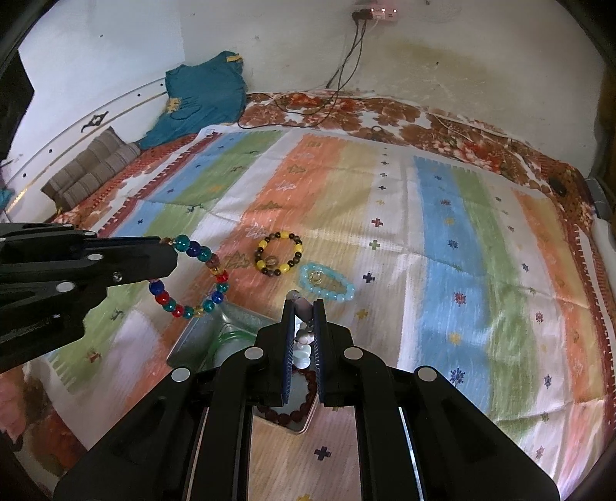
Next: pixel (320,317) or pixel (402,93), which is closer to the camera?
[A] pixel (320,317) [B] pixel (402,93)

A

How much is the distance from pixel (253,256) to pixel (402,93)?
[A] 1723 mm [B] 430 mm [C] 861 mm [D] 215 mm

C

Which is at less depth: pixel (329,441) or pixel (118,312)?
[A] pixel (329,441) [B] pixel (118,312)

A

Tell me the distance from the viewpoint to pixel (213,111).
[A] 1573 mm [B] 731 mm

B

